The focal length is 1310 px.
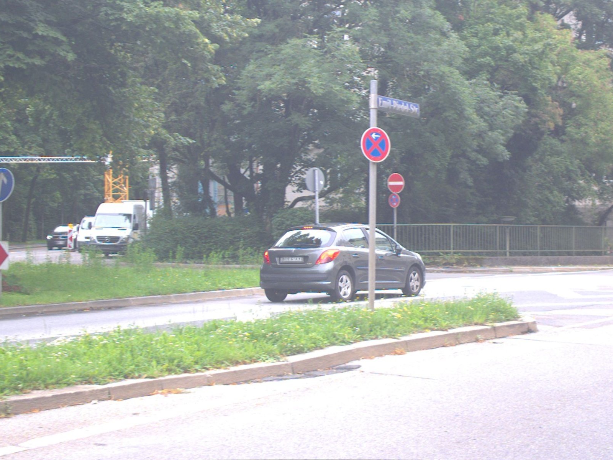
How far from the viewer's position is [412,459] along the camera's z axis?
8.37m

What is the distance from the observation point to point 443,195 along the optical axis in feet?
165

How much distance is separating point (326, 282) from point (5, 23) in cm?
721

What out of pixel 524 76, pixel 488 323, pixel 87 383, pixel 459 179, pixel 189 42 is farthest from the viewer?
pixel 459 179

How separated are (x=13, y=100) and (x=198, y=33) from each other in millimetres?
5990

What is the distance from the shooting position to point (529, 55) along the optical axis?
43.1 m

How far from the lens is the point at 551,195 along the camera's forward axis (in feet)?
175

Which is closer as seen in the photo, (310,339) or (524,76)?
(310,339)

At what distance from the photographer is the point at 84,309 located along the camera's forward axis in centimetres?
2312

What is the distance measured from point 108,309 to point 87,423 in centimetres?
1439

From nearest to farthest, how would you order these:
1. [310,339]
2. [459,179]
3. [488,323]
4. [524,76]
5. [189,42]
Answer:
[310,339] < [488,323] < [189,42] < [524,76] < [459,179]

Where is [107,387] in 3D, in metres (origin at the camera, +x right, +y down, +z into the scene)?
(-1.61, 1.26, 10.59)

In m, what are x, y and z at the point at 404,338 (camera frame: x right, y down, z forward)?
(1.10, 1.20, 14.65)

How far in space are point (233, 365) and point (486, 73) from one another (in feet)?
107

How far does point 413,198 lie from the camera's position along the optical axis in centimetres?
4637

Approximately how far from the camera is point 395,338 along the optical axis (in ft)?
47.7

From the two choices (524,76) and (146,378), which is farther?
(524,76)

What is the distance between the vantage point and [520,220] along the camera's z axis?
46614mm

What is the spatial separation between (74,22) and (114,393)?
629 inches

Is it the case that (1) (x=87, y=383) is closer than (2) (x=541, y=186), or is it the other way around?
(1) (x=87, y=383)

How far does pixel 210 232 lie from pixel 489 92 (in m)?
10.3

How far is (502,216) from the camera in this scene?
50.3 metres

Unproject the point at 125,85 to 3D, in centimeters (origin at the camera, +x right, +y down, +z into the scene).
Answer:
(-373, -297, 2708)
